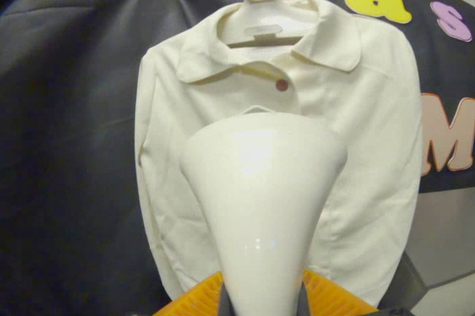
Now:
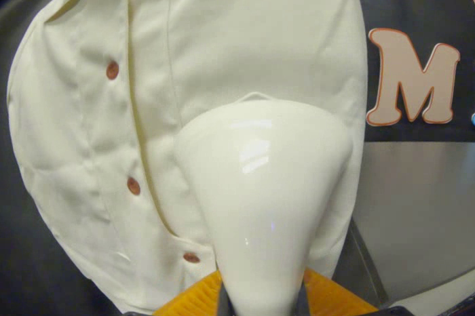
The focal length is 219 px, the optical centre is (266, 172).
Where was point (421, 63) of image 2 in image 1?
[448, 120]
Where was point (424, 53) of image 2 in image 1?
[451, 111]
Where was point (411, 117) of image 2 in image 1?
[439, 168]
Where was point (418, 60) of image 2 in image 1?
[446, 118]
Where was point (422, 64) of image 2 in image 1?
[449, 121]
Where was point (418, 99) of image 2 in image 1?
[445, 152]
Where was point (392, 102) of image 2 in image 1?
[424, 157]
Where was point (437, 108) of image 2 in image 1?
[460, 157]
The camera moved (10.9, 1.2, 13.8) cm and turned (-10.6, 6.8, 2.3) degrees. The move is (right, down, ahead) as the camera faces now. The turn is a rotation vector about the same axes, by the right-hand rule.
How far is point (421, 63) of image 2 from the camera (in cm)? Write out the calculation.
Same point in image 1: (448, 120)
Lens distortion: too large to triangulate
Depth by eye ≈ 37.7 cm
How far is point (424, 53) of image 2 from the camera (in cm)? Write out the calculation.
Same point in image 1: (451, 111)
Lens distortion: too large to triangulate
Depth by eye ≈ 36.0 cm
